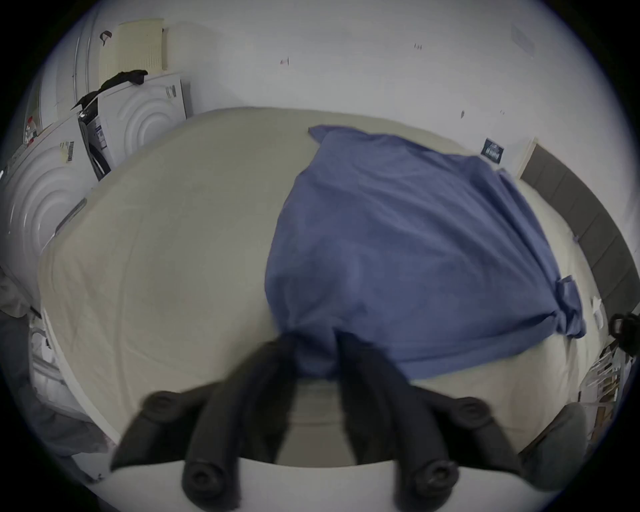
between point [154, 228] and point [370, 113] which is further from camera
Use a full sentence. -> Of point [154, 228] and point [370, 113], the one with the larger depth is point [370, 113].
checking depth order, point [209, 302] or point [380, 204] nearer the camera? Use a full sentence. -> Between point [209, 302] and point [380, 204], the one more in the foreground is point [209, 302].
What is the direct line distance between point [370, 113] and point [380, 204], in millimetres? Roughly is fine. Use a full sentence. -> Measured in 3D, the distance from point [370, 113] to point [380, 204] is 890 millimeters.
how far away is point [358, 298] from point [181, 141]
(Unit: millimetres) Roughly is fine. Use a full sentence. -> Point [358, 298] lies at a distance from point [181, 141] of about 645 millimeters.
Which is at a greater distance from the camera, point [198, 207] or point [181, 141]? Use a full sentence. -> Of the two, point [198, 207] and point [181, 141], the farther is point [181, 141].
